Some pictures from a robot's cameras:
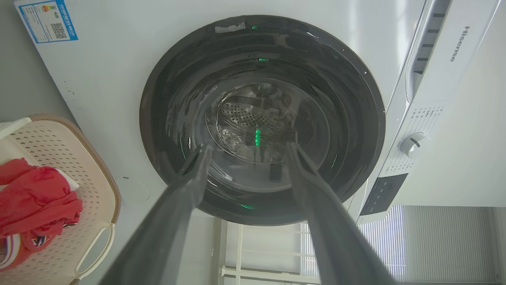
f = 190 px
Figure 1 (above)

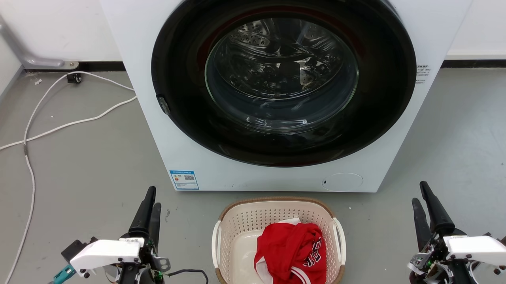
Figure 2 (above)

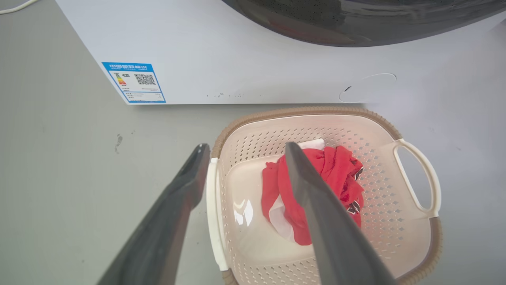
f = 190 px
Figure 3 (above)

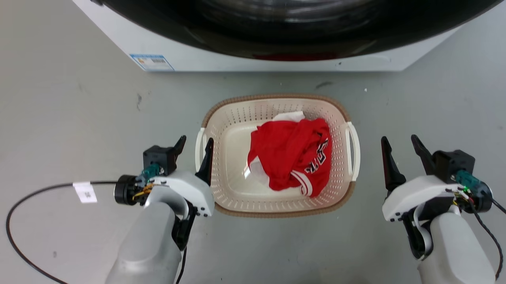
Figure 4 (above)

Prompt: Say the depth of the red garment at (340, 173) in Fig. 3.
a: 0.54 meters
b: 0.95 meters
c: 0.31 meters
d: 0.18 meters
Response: c

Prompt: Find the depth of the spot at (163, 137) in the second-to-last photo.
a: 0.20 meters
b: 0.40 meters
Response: b

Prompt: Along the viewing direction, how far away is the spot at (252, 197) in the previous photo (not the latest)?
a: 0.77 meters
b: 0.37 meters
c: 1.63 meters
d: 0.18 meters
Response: b

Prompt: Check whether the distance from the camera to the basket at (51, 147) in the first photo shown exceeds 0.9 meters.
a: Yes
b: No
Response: b

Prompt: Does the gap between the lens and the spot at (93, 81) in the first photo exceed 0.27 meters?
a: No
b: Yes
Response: b

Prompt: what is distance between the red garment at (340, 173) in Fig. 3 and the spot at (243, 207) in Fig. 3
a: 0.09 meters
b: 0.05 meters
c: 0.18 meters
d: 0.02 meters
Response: c

